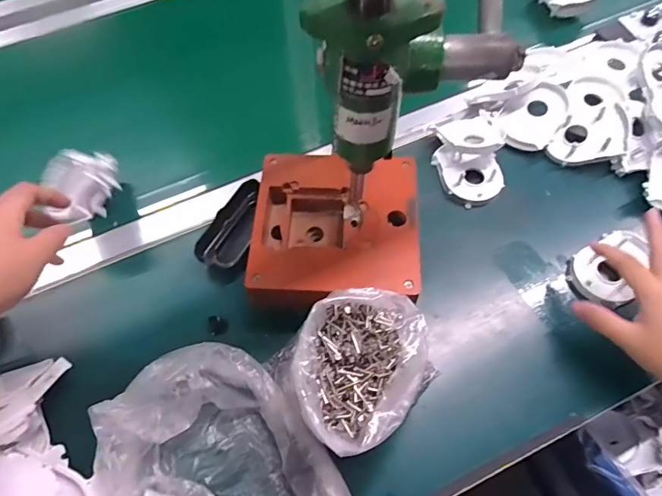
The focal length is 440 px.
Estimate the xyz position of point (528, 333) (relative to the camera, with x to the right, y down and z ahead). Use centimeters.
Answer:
(18.7, 8.2, 42.0)

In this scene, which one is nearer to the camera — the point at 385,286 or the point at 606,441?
the point at 385,286

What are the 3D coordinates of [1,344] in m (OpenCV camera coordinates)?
(-0.329, 0.097, 0.422)

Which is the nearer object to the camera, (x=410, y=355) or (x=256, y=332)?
(x=410, y=355)

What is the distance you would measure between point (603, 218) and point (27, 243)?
0.575m

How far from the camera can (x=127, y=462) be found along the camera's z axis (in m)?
0.318

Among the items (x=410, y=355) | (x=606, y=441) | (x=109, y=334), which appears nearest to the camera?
(x=410, y=355)

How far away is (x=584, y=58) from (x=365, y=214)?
1.248 ft

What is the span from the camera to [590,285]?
43.7cm

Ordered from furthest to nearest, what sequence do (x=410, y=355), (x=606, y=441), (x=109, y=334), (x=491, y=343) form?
1. (x=606, y=441)
2. (x=109, y=334)
3. (x=491, y=343)
4. (x=410, y=355)

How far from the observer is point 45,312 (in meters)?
0.460

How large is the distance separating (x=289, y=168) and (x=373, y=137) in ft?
0.504

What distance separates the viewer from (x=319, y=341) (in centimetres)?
33.3

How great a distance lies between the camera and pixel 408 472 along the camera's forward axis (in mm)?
361

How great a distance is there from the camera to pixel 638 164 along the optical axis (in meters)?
0.501

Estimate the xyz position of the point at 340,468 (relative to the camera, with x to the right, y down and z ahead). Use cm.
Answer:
(0.7, 18.1, 34.9)

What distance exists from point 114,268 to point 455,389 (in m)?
0.409

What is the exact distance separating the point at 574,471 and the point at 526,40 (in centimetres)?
65.9

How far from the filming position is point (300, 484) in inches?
13.20

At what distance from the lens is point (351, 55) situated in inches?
9.74

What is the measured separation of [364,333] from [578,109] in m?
0.388

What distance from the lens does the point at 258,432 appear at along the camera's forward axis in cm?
37.9
